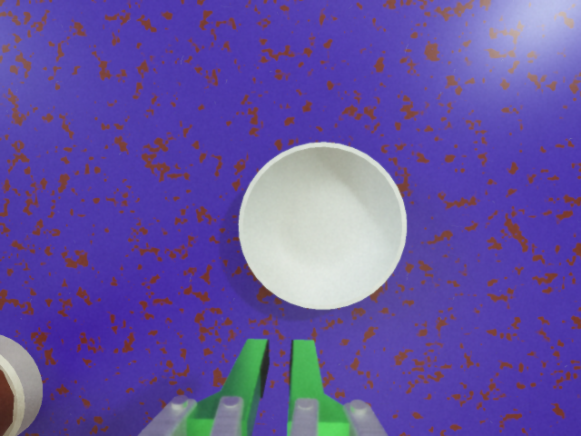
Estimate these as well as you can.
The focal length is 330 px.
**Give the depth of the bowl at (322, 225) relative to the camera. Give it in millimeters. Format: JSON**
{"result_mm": 244}

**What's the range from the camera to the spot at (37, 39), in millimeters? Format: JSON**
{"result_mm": 254}

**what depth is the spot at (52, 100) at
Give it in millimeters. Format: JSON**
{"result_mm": 256}

